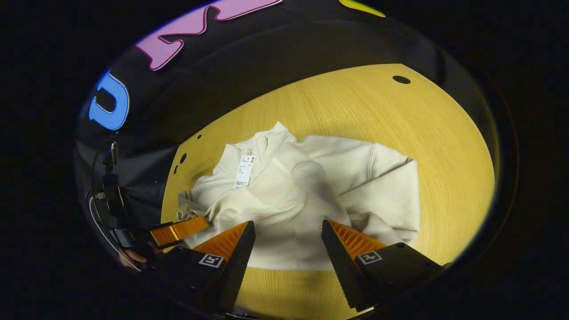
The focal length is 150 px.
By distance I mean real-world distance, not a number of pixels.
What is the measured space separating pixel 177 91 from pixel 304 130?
1.245ft

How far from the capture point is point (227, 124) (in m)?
0.46

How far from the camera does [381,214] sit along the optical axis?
0.439ft

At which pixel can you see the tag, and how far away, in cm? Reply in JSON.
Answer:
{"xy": [245, 170], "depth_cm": 29.3}

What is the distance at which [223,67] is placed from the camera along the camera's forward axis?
255 millimetres

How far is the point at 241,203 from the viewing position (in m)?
0.25

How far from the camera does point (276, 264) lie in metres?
0.16

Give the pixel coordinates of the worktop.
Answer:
[435,146]

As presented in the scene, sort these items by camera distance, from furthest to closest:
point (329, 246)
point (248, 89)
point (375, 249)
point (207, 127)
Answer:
point (207, 127)
point (248, 89)
point (329, 246)
point (375, 249)

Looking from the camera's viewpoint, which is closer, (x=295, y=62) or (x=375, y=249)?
(x=375, y=249)

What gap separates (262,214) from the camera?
22.2 centimetres

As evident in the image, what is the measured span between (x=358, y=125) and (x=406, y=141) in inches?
3.86

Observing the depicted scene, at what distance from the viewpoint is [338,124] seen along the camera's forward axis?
257 millimetres

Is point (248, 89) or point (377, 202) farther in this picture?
point (248, 89)

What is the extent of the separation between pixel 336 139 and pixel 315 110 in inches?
4.75

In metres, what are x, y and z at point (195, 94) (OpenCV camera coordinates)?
(-0.261, -0.230, 0.306)

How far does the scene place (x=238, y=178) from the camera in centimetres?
29.3

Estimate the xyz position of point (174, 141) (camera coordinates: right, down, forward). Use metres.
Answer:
(-0.501, -0.115, 0.491)

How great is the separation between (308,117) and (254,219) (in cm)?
26.2
